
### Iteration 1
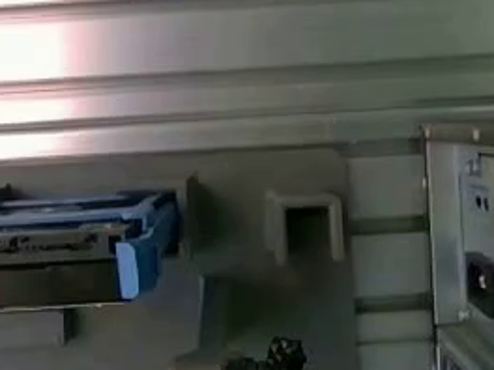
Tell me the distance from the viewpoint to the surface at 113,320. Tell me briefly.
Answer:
Depth: 0.37 meters.
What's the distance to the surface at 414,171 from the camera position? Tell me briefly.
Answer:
Estimated at 0.38 meters.

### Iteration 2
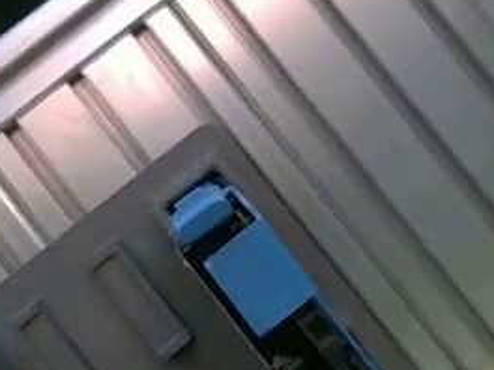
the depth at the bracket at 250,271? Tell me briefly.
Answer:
I'd say 0.21 meters.
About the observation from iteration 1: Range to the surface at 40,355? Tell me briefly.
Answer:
0.37 meters.
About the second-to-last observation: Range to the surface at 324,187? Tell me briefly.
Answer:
Roughly 0.38 meters from the viewpoint.
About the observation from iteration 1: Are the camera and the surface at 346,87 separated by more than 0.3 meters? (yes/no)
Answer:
yes
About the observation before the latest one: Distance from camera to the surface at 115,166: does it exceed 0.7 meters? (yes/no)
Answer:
no
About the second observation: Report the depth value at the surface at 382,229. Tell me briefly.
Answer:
The surface at 382,229 sits about 0.37 meters away.
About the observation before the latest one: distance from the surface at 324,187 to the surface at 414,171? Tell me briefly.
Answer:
approx 0.05 meters
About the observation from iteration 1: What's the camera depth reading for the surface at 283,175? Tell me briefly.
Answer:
The surface at 283,175 sits about 0.38 meters away.
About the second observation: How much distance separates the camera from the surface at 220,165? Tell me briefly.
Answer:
Estimated at 0.35 meters.
